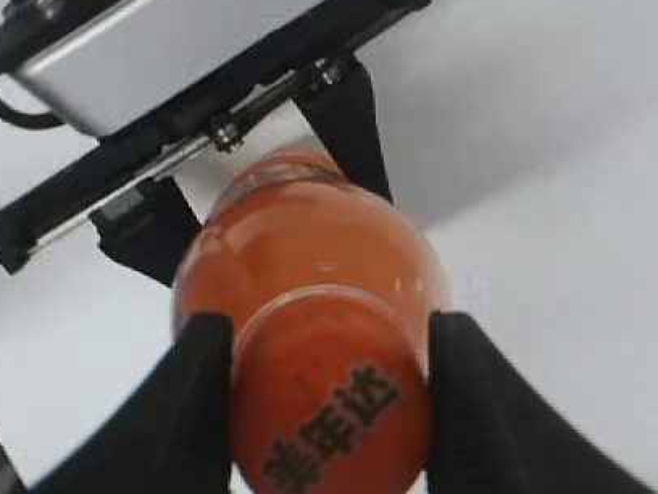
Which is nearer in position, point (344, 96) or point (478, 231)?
point (344, 96)

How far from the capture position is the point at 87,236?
0.339 metres

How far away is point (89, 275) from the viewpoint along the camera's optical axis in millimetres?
342

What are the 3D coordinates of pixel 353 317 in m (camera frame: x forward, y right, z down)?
(0.112, 0.004, 0.010)

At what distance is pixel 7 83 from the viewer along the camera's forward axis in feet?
1.068

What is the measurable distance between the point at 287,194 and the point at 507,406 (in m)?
0.082

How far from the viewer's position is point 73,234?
339 mm

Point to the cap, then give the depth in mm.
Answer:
[331, 425], 109 mm

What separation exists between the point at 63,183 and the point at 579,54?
0.219 metres

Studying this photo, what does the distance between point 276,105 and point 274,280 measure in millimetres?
122

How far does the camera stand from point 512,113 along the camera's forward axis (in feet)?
1.116

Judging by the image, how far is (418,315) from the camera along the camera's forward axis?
0.139 m

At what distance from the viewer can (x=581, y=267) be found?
35.4 centimetres

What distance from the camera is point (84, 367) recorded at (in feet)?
1.146

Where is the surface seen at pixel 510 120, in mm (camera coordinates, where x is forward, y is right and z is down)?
(340, 79, -55)

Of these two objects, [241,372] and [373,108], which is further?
[373,108]

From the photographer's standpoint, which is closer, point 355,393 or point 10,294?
point 355,393
